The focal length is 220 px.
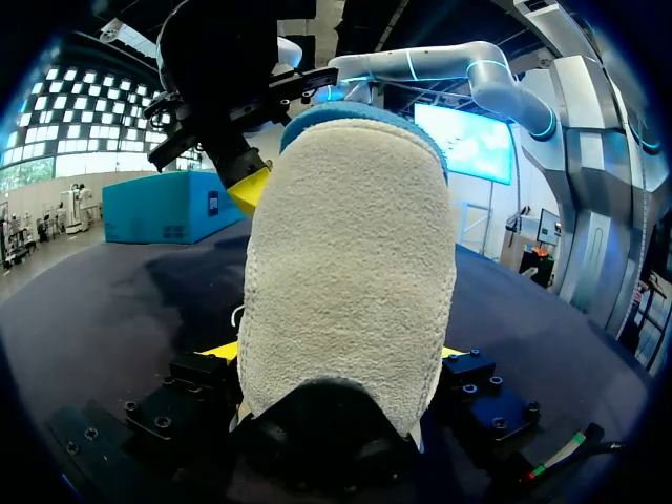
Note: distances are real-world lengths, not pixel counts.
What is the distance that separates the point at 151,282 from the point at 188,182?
20.8cm

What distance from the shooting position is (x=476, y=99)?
1.116 feet

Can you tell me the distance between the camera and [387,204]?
0.175 feet

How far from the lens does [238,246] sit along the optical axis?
1.224ft

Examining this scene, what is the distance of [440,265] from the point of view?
5.4 cm

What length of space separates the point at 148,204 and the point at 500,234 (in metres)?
3.781

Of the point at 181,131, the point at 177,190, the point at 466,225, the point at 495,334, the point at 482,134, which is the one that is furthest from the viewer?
the point at 466,225

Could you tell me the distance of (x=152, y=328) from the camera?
13.1cm

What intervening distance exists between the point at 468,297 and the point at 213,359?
27.4 cm

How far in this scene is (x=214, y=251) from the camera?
1.087 feet

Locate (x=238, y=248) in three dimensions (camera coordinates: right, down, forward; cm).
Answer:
(-16.6, -1.6, 36.3)

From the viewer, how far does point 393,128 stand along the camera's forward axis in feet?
0.191

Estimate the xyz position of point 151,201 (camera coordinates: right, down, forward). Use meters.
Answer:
(-0.357, -0.110, 0.316)

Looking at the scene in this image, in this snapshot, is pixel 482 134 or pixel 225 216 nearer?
pixel 225 216

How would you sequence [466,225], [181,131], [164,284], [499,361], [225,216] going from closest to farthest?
[181,131] → [499,361] → [164,284] → [225,216] → [466,225]

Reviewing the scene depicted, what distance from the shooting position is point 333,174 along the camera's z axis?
55 mm

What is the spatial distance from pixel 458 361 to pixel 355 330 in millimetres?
52

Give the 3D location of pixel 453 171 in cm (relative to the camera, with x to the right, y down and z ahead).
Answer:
(110.9, -79.7, 174.6)

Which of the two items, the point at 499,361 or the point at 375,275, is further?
the point at 499,361

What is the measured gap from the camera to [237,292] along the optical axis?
21.3 centimetres

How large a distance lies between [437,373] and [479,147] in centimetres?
229.9

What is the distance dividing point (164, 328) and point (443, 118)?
7.622ft
